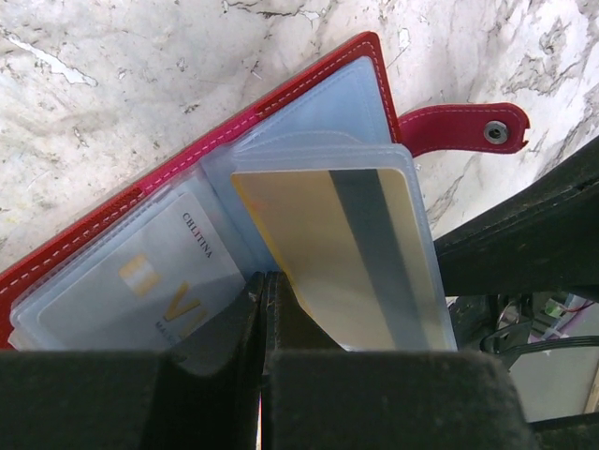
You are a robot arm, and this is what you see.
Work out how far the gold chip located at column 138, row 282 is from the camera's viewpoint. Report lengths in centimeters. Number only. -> 11.5
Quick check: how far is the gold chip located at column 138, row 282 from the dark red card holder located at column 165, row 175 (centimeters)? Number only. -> 3.2
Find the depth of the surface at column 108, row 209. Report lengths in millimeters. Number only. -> 110
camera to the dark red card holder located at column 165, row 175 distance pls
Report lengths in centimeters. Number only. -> 11.8
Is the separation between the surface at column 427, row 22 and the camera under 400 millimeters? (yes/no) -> Yes.
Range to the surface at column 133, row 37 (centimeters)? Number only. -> 10.6
